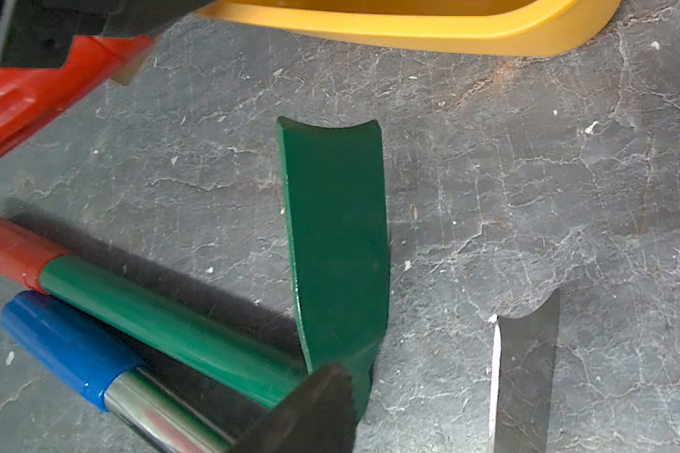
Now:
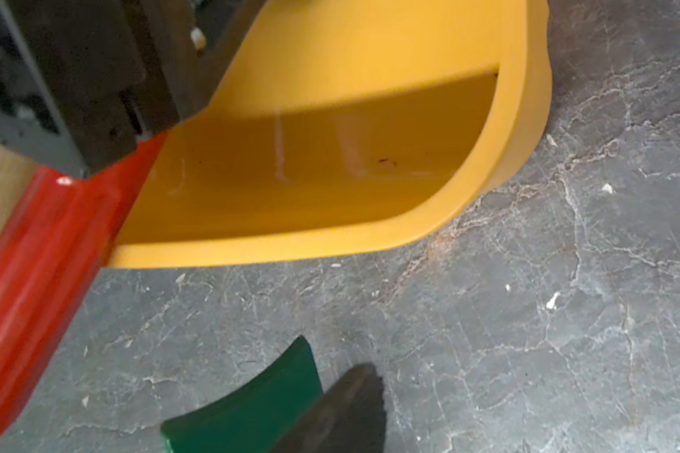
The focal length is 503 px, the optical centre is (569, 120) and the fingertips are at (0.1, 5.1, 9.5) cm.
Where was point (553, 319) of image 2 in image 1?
[588, 142]
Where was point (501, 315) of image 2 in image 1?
[545, 133]
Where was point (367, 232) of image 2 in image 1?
[452, 23]
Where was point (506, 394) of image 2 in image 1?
[536, 196]
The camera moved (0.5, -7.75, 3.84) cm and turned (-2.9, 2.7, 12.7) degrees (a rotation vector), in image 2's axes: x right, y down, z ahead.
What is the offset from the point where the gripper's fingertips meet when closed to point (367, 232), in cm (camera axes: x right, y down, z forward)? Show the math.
In image 1: (452, 23)
Lens distortion: small, but non-square pixels can throw off triangulation
Depth ≈ 15.7 cm
Right of the camera ≈ -6.3 cm
Down from the camera ≈ 3.3 cm
From the fingertips = (right, down, depth) − fingertips = (-6.3, 3.3, 15.7) − (0.1, 5.1, 9.5) = (-6.4, -1.8, 6.2) cm
Is that point where the fingertips would close? no
